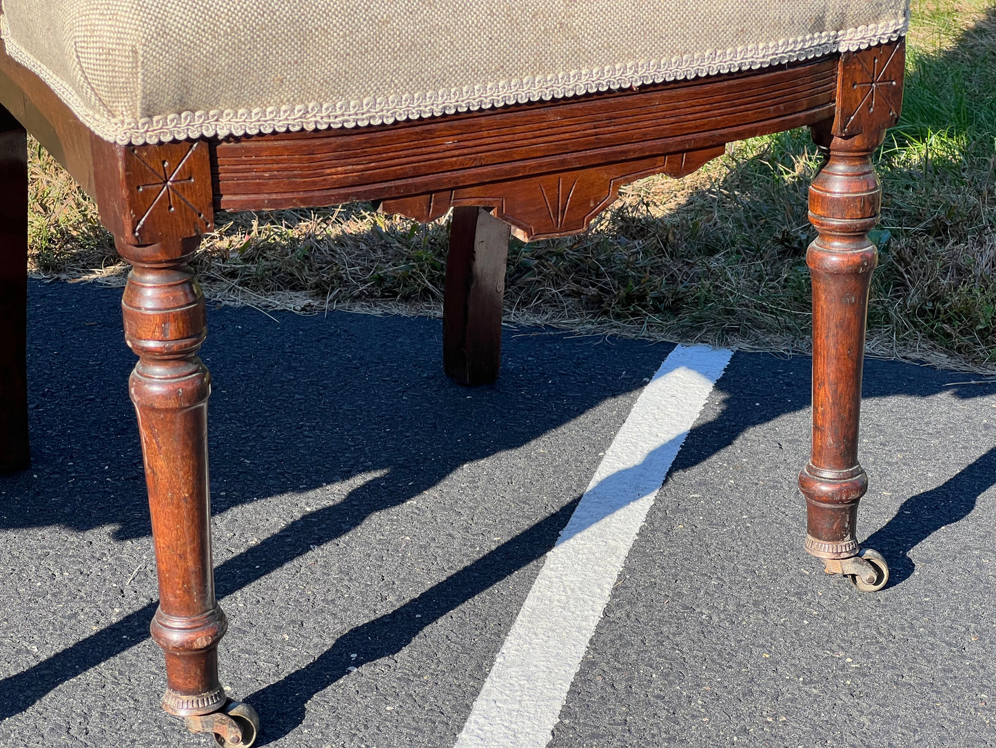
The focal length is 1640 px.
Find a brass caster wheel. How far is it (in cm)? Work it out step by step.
Position in the image: (861, 570)
Edges: (824, 562), (888, 575)
Size in the image = √((888 - 824)² + (575 - 562)²) = 65 px
Physical size ≈ 4.6 cm
Depth = focal length × physical size / size in the image = 1640 × 4.6 / 65 = 116.1 cm
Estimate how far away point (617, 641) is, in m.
1.108
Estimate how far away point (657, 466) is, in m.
1.334
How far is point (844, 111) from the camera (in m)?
1.049
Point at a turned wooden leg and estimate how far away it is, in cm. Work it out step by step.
Position in the image: (843, 312)
Edges: (830, 571), (859, 53)
Size in the image = √((859 - 830)² + (571 - 53)²) = 519 px
Physical size ≈ 34.5 cm
Depth = focal length × physical size / size in the image = 1640 × 34.5 / 519 = 109.0 cm
